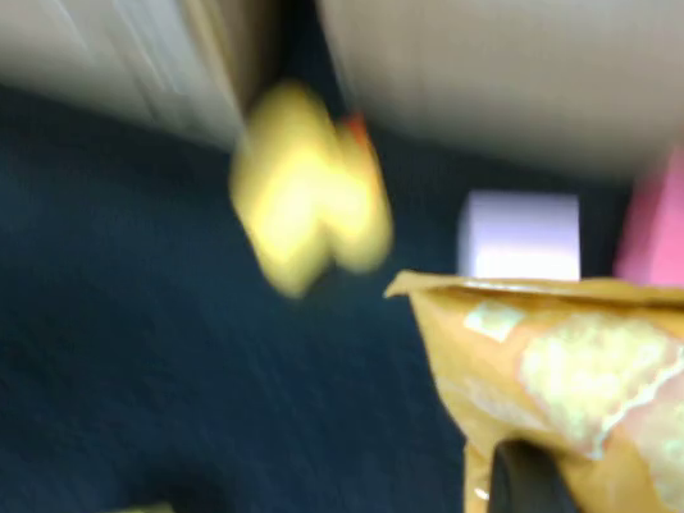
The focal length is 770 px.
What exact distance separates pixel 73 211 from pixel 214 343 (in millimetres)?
90

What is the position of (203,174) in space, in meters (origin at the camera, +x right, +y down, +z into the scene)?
(-0.064, -0.038, 0.360)

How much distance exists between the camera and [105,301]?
33.9cm

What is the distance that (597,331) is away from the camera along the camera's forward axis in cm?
10.0

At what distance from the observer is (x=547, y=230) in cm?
34.3

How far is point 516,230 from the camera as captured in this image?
0.343 metres

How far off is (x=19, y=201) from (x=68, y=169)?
2.6 cm

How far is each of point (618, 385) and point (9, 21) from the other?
14.32 inches

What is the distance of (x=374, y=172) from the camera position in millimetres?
357

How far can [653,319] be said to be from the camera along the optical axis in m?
0.100

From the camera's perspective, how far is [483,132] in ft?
1.179

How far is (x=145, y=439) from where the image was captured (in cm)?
32.4

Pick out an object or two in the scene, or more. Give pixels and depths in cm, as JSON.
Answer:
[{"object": "yellow snack bag", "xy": [607, 404], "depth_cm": 9.8}]

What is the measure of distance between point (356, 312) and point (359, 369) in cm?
2.5

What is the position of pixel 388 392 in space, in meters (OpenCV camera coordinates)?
(0.020, 0.057, 0.326)
